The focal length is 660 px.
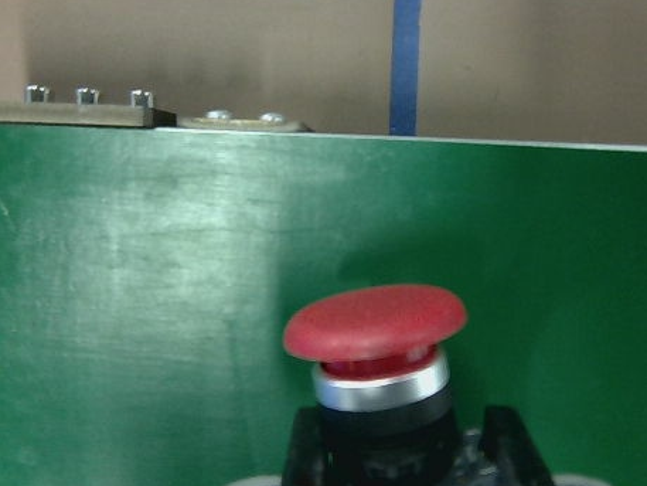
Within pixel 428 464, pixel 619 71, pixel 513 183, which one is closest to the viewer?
pixel 428 464

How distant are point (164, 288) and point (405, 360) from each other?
0.255 feet

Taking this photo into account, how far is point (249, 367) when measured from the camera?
18.8cm

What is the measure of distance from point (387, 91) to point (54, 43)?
0.406 feet

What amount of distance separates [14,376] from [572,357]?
0.157 m

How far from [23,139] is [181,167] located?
0.043 m

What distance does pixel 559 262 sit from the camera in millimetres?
178

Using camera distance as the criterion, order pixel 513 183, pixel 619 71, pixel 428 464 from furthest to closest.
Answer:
1. pixel 619 71
2. pixel 513 183
3. pixel 428 464

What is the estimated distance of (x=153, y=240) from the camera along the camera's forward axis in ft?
0.603

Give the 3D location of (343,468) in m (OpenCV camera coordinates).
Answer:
(0.004, 0.045, 0.133)

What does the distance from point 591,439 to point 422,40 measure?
0.478ft

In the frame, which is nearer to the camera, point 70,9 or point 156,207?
point 156,207

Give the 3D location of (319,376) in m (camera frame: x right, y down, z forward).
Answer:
(-0.001, 0.028, 0.140)

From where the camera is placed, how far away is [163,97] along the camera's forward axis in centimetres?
24.5

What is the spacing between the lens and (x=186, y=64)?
243mm

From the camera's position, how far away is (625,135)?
23.7 centimetres

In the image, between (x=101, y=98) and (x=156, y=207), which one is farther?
(x=101, y=98)

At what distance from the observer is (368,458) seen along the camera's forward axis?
130mm

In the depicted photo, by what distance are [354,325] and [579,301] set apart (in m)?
0.079

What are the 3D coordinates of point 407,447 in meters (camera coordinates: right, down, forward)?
(0.016, 0.040, 0.130)

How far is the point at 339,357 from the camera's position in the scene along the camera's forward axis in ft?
0.439

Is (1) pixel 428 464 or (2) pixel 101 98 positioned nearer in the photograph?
(1) pixel 428 464

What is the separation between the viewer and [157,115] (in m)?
0.183
